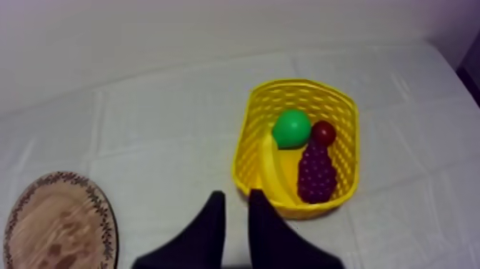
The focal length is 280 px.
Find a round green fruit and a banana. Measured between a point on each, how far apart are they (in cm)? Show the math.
Round green fruit: pixel (292, 129), depth ≈ 46.6 cm
Banana: pixel (273, 168), depth ≈ 44.8 cm
Offset in the image plane ≈ 7.3 cm
Depth offset = 46.6 - 44.8 = 1.8 cm
Straight-line distance = √(offset in the image plane² + depth offset²) = √(7.3² + 1.8²) = 7.5 cm
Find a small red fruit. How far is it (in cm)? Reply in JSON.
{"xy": [323, 134], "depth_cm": 46.8}
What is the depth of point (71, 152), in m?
0.510
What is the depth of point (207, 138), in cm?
51.6
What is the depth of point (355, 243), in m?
0.404
